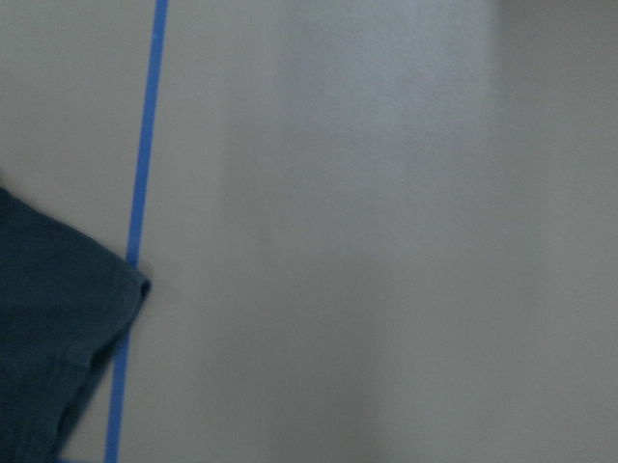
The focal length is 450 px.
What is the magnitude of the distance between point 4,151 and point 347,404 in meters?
0.326

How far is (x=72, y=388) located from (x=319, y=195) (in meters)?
0.222

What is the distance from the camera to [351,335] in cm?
30.4

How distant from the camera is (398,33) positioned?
327 mm

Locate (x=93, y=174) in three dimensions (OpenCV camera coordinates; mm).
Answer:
(-166, -43, 342)

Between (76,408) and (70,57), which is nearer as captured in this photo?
(76,408)

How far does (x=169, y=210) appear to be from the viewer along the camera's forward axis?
33.0cm

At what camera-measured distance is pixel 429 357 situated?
0.296 meters

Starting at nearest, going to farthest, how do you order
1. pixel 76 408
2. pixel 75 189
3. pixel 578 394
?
1. pixel 578 394
2. pixel 76 408
3. pixel 75 189

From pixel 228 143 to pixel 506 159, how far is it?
0.649 feet

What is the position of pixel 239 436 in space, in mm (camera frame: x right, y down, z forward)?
(-48, 141, 305)

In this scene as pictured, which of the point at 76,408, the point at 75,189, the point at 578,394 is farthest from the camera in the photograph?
the point at 75,189

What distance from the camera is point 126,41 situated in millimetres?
352

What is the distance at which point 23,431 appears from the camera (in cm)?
31.6

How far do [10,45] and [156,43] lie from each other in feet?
0.417

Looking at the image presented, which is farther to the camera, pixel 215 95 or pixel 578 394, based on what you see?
pixel 215 95

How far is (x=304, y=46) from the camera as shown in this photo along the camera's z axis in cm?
33.4

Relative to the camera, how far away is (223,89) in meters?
0.337

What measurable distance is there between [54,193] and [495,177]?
326 mm

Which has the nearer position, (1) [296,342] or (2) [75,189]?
(1) [296,342]

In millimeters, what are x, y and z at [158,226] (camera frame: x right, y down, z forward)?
(-112, -3, 330)

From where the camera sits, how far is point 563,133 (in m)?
0.305

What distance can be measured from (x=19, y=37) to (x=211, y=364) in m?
0.308
